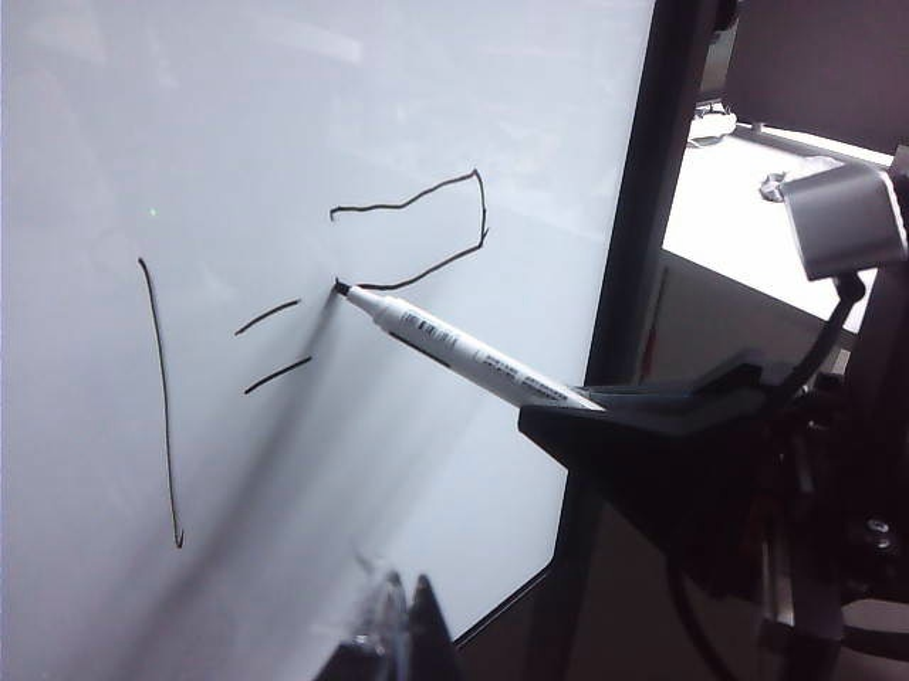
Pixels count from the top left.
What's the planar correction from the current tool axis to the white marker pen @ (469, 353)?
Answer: right by 0.9 centimeters, down by 4.2 centimeters
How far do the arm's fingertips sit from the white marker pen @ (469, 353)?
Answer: 15.1 centimeters
